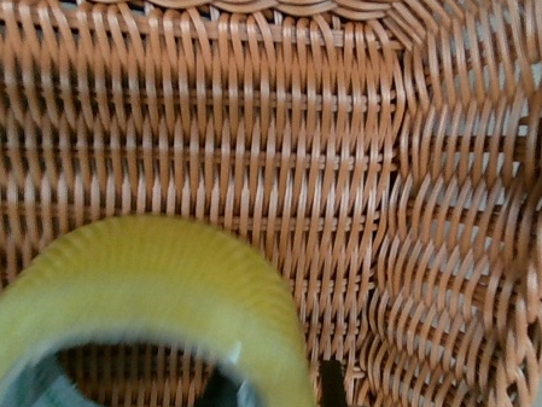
[request] Less than 20cm from the camera: is that where the spot at pixel [462, 371] is?
(A) Yes
(B) No
[reply] (A) Yes
[request] Less than 6cm from the camera: is that where the spot at pixel [296, 343] is?
(A) No
(B) Yes
[reply] (A) No
[request] Less than 5cm from the camera: is that where the spot at pixel [496, 129] is?
(A) No
(B) Yes
[reply] (A) No
